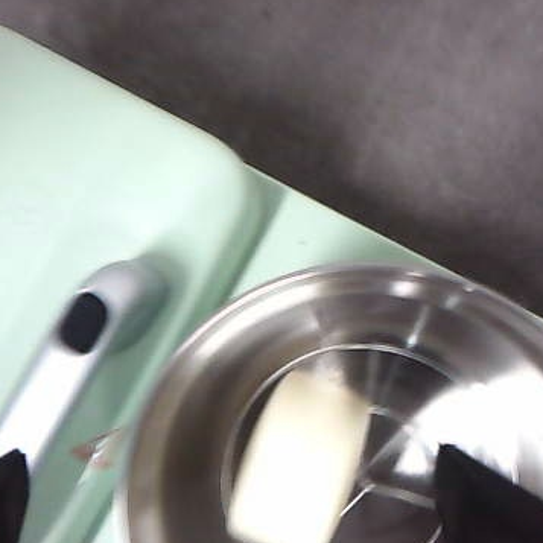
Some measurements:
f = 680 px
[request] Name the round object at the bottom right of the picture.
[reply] It is a shiny metal bowl or pan.
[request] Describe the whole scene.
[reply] A shiny round metal container with a pale, blocky item inside sits on a light green surface. To its left is a raised light green part with a silver, handle-like piece that has a dark oval on it. A plain brownish-grey surface fills the top of the view, and dark gripper tips show at the lower edges.
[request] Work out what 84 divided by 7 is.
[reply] 84 divided by 7 is 12.
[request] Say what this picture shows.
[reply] The picture shows a pale, blocky item in a shiny metal container on a light green surface, seen from above by a gripper's camera.
[request] Does the direction the gripper faces take it within 4 cm of the point near (297, 466)? Return a boolean.
[reply] false
